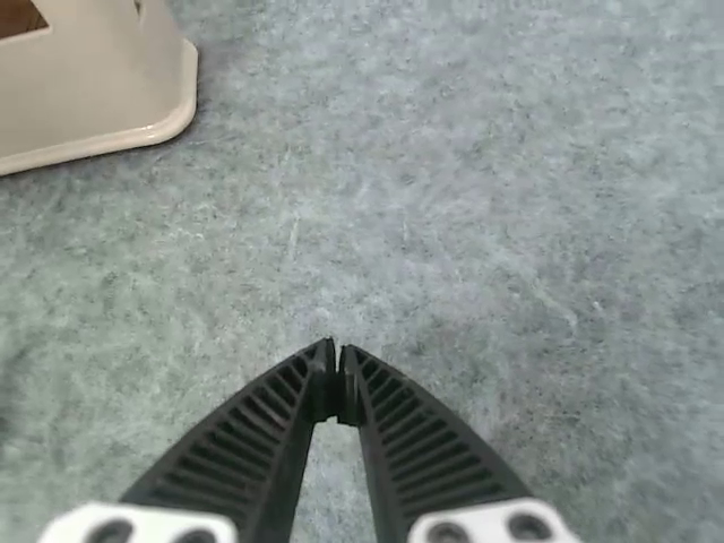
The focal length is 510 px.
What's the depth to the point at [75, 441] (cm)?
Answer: roughly 17.3 cm
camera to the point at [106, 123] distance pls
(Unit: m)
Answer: roughly 0.217 m
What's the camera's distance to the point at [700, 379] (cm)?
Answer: roughly 15.6 cm
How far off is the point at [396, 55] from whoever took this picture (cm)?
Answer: roughly 23.2 cm
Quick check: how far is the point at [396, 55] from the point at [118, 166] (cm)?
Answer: roughly 13.3 cm
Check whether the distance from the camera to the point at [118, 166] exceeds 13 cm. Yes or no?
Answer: yes
